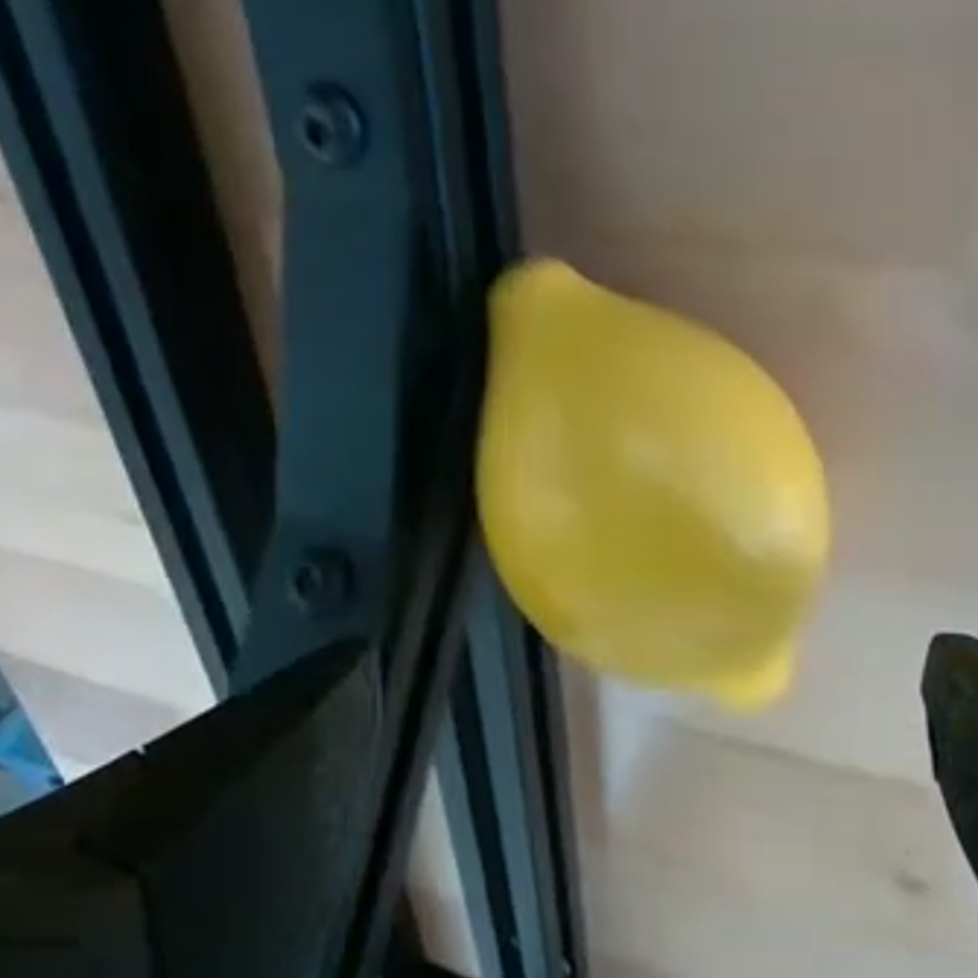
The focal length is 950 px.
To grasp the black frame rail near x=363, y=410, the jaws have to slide left.
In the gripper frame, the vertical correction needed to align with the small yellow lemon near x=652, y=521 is 1.8 cm up.
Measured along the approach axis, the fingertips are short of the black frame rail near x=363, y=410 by 0.6 cm.
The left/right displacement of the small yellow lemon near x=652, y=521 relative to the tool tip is 0.2 cm to the right.
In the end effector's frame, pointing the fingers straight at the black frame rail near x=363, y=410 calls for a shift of 3.0 cm to the left and 2.9 cm up.
